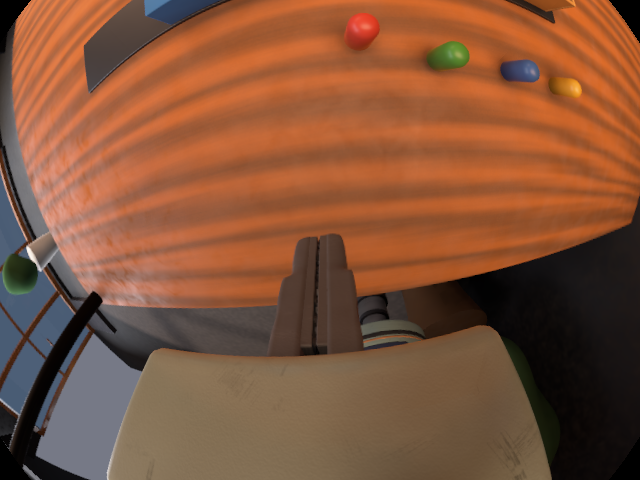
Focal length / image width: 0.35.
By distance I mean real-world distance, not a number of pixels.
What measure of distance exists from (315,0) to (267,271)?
329 mm

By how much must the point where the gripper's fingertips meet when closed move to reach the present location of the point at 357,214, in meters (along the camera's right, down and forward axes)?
(0.041, -0.020, 0.119)

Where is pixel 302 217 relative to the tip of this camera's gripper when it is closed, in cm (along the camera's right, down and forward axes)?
(-2.1, -1.7, 12.3)

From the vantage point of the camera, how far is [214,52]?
0.509 ft

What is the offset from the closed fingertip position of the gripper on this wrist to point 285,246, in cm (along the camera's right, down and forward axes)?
(-4.4, 1.7, 14.5)

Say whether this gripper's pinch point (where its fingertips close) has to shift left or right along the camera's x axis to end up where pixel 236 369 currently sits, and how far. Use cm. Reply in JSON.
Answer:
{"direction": "left", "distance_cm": 1.8}

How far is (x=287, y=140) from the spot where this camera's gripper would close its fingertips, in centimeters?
12.3

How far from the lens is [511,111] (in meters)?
0.170

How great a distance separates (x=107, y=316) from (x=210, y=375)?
4.170 meters

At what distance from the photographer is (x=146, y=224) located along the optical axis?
0.265 metres

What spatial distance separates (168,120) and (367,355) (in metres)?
0.284

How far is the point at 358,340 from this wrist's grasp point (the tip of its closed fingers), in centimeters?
8.6

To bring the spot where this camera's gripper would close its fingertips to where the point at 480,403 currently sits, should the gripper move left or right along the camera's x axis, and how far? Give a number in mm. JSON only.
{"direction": "right", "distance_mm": 25}

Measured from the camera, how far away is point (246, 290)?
1.066 feet

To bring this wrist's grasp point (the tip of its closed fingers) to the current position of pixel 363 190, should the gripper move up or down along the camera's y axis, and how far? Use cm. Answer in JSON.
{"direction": "up", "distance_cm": 4.4}

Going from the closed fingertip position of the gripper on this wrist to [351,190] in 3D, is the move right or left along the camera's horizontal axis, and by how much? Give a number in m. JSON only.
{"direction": "right", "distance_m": 0.033}

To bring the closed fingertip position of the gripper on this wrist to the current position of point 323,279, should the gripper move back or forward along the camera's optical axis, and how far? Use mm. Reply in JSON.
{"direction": "back", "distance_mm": 52}

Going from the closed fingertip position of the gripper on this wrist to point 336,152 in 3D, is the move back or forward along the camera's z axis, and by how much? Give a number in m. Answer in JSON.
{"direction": "forward", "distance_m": 0.082}

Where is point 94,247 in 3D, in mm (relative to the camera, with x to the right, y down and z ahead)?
(-455, 15, 295)

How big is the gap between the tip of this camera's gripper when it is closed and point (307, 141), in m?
0.118
